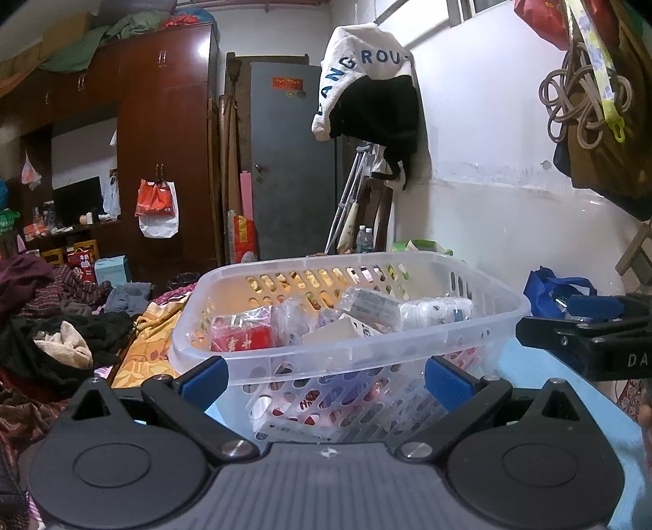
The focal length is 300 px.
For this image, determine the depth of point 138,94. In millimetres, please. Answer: 1649
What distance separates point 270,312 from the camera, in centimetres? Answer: 24.8
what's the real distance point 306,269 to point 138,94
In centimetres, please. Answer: 244.5
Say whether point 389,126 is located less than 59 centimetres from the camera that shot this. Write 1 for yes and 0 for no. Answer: 0
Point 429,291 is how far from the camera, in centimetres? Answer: 36.6
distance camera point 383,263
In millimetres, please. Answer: 356
